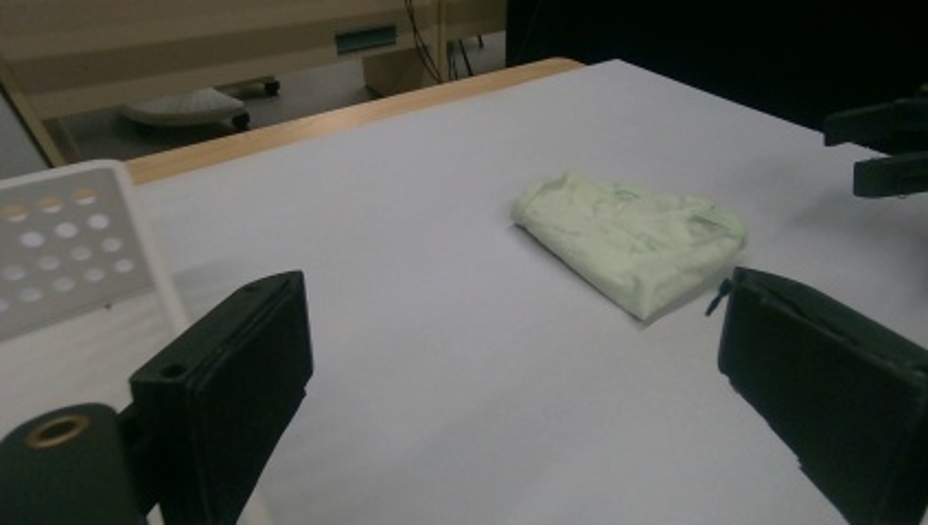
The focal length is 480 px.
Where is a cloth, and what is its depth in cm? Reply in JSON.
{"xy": [646, 243], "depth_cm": 32.0}
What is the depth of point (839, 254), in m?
0.340
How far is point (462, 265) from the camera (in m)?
0.322
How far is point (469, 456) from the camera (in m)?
0.219
